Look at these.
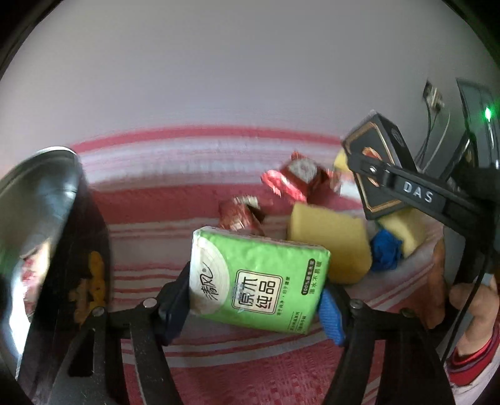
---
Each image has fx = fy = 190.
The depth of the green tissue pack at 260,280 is 84 millimeters.
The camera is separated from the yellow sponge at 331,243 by 139 millimeters.
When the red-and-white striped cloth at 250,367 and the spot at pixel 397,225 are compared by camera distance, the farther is the spot at pixel 397,225.
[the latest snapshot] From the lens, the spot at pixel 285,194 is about 208 millimeters away.
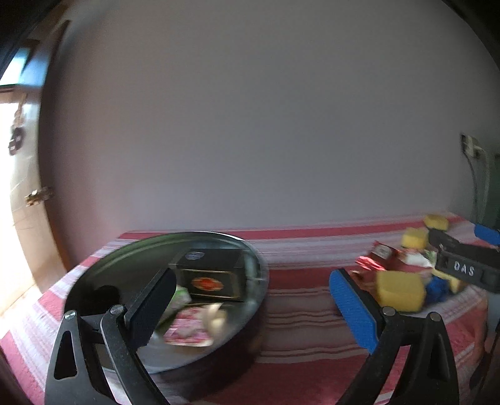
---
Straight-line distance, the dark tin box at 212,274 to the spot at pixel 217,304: 44 millimeters.
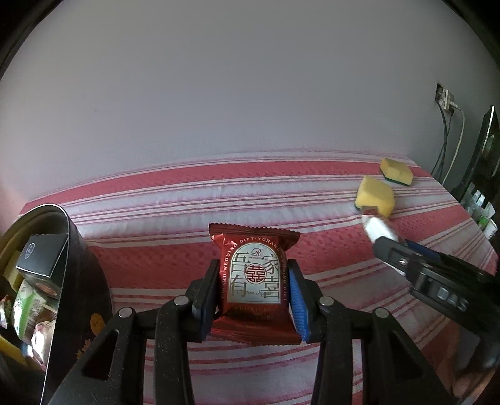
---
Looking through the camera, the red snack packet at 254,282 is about 93 millimeters away.
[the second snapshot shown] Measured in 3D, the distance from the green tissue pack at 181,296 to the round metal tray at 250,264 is 100 millimeters.
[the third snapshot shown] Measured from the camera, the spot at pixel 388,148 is 411 millimeters away.
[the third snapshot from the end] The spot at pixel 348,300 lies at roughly 75 millimeters from the camera.
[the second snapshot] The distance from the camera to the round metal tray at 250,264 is 232 millimeters.
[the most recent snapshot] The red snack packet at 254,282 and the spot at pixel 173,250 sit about 123 millimeters from each other.
